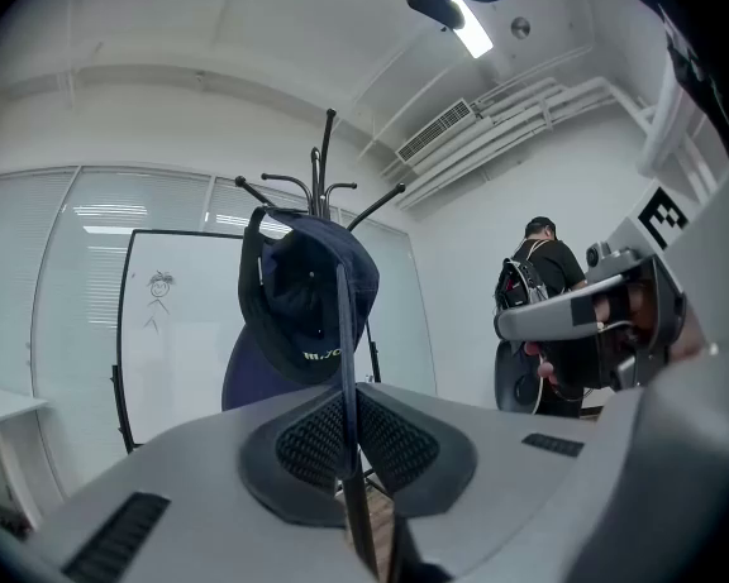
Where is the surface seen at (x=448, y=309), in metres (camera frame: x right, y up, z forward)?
(1.041, -0.220, 2.262)

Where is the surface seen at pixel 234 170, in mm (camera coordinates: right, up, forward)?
(-1001, 954, 1147)

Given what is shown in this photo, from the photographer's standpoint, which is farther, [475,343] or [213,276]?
[475,343]

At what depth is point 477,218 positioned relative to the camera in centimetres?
203.9

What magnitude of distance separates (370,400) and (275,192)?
5.507 feet

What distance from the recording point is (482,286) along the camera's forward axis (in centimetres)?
200.2

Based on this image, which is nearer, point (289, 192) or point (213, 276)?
point (213, 276)

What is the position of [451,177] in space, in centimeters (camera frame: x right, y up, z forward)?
(101.8, 131.4, 192.3)

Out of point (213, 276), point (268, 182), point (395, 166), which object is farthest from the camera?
point (395, 166)

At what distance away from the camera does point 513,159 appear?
169.8 cm

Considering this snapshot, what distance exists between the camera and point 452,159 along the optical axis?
5.806 ft

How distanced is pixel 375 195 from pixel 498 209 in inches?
57.89

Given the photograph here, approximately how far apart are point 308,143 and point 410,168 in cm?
134.0

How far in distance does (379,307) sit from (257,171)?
165.6cm

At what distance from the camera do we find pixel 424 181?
6.785 feet

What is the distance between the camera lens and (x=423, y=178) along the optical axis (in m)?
2.063

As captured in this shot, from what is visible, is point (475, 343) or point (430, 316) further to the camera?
point (430, 316)

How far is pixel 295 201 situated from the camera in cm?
145.4

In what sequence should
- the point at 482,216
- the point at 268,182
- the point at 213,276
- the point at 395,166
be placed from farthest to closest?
the point at 395,166, the point at 482,216, the point at 268,182, the point at 213,276

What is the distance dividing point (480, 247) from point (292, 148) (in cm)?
229.4

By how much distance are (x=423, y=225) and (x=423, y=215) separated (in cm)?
15.2

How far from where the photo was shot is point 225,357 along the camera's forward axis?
0.639 metres

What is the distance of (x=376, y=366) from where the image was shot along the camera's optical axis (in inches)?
42.18
